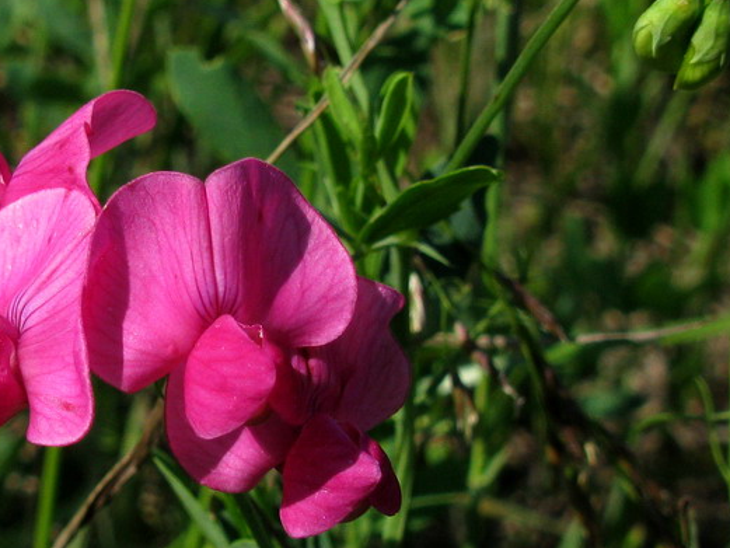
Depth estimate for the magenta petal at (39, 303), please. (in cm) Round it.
About 13 cm from the camera.
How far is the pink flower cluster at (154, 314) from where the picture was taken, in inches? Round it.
Approximately 5 in.
